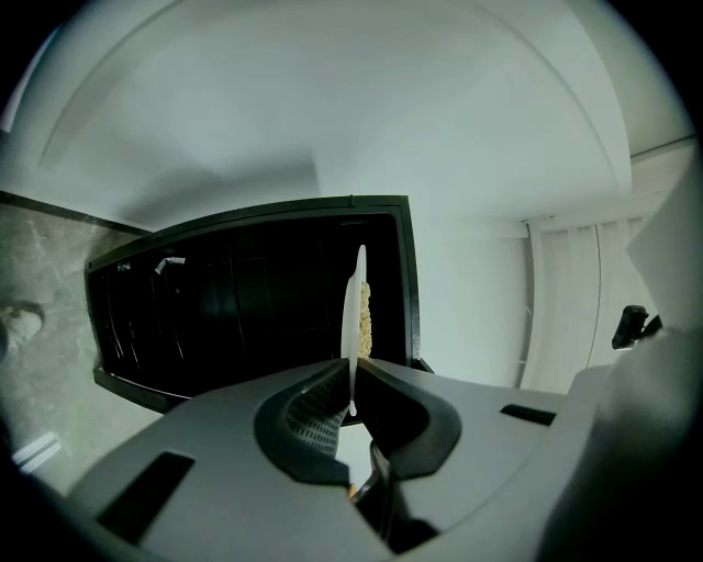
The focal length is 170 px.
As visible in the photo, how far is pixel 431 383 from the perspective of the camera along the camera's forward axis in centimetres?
6.5

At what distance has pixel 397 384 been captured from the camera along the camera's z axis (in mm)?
70

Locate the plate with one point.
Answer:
(356, 307)

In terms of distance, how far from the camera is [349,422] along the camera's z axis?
0.762 feet

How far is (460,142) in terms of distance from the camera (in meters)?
0.28
